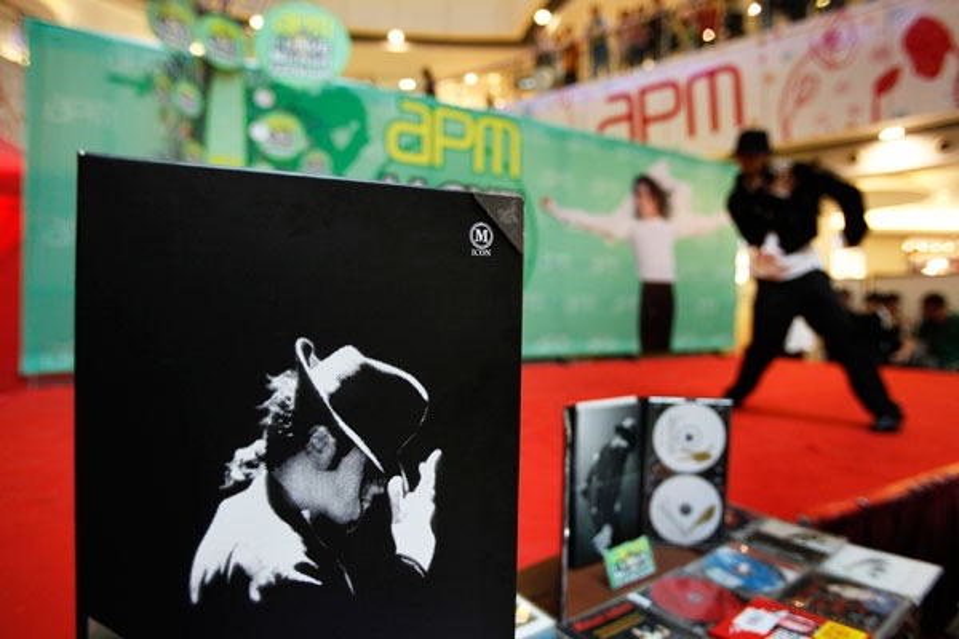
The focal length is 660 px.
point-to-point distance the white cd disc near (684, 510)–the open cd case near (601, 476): 18.2 cm
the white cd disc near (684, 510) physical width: 11.6 cm
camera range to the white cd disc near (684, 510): 105.9 cm
